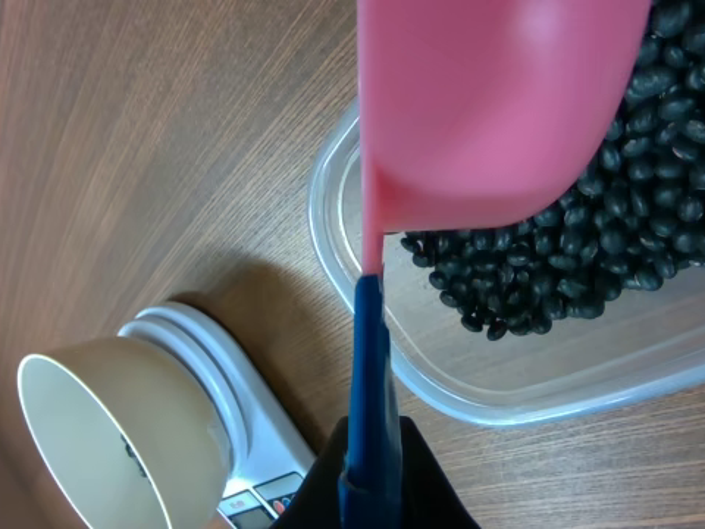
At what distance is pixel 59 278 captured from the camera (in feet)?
1.619

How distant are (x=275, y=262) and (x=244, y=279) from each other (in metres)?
0.035

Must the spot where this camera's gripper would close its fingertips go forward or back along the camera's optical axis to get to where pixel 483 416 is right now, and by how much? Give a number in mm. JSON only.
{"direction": "forward", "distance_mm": 61}

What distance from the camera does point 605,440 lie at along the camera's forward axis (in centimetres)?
21.5

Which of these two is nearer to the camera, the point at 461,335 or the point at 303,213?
the point at 461,335

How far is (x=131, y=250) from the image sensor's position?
39.5 centimetres

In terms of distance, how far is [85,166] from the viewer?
391mm

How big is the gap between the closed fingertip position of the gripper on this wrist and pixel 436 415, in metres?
0.186

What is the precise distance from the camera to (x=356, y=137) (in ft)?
0.500

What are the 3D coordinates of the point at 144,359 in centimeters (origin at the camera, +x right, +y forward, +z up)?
(-13.2, 30.9, -6.0)

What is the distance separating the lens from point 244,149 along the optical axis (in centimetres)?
28.2

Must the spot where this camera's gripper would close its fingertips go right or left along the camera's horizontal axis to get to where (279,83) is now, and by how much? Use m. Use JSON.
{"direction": "left", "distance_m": 0.043}

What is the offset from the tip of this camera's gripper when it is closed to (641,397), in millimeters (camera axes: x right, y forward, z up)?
(74, 32, -2)

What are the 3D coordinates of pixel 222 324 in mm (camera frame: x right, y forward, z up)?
(-95, 357, -44)

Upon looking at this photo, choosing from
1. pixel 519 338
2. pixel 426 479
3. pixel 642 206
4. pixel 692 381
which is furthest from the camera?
pixel 519 338

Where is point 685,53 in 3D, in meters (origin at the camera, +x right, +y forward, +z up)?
(0.093, 0.127, 0.059)

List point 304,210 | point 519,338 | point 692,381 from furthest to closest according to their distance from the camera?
point 304,210, point 519,338, point 692,381

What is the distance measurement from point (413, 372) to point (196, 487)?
7.50 inches

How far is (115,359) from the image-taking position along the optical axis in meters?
0.299

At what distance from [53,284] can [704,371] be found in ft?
1.840

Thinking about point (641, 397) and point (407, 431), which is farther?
point (641, 397)

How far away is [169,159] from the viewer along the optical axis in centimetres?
32.6

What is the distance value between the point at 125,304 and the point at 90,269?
5.2cm

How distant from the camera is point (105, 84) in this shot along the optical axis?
33.8 cm

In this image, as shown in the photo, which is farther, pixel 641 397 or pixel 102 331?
pixel 102 331

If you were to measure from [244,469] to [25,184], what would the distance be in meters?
0.339

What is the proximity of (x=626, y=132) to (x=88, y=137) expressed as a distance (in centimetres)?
37.1
